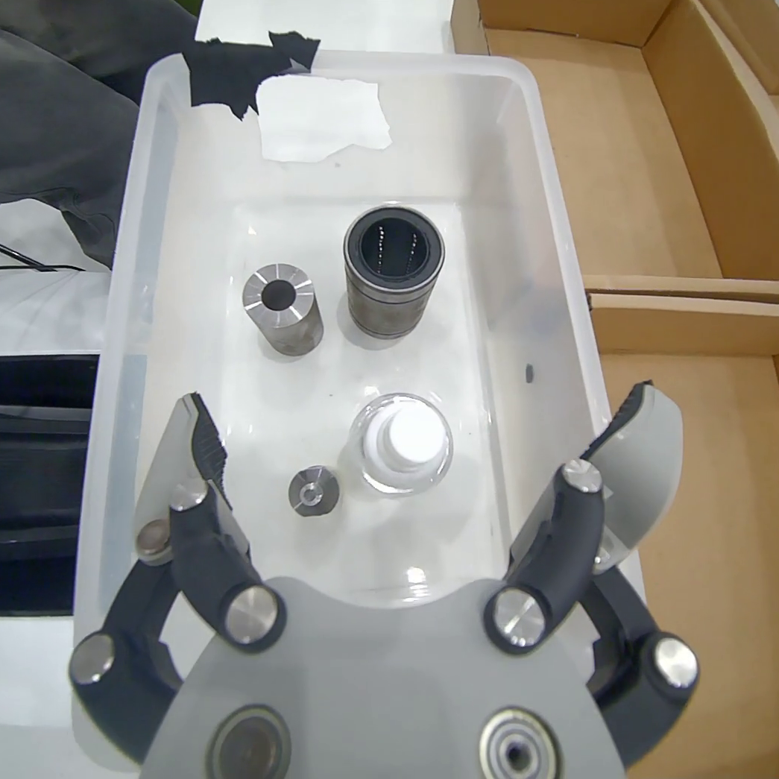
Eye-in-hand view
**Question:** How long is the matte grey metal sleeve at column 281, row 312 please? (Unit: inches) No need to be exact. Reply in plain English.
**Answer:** Around 2 inches, longest side.

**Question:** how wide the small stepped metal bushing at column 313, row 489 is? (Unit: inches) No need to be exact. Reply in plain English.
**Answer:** About 1 inch.

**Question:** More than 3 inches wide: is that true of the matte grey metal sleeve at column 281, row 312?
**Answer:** no

